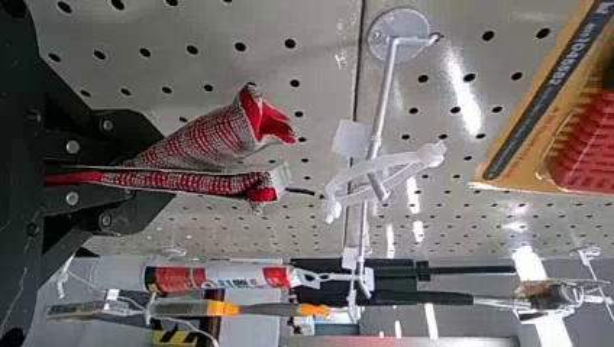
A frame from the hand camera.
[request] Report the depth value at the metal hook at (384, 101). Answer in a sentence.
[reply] The camera sees the metal hook at (384, 101) at a depth of 5.9 inches.
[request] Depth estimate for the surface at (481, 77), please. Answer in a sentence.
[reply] Along the camera's viewing axis, the surface at (481, 77) is 7.9 inches out.
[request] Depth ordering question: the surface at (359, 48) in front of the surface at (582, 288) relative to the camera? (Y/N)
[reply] Y.
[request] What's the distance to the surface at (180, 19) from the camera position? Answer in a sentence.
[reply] The surface at (180, 19) has a depth from the camera of 6.7 inches.
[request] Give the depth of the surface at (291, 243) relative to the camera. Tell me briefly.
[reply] The depth of the surface at (291, 243) is 17.5 inches.
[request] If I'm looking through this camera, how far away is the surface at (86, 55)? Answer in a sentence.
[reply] The distance between the camera and the surface at (86, 55) comes out to 7.4 inches.
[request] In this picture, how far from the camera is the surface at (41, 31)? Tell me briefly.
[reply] The camera depth at the surface at (41, 31) is 7.0 inches.
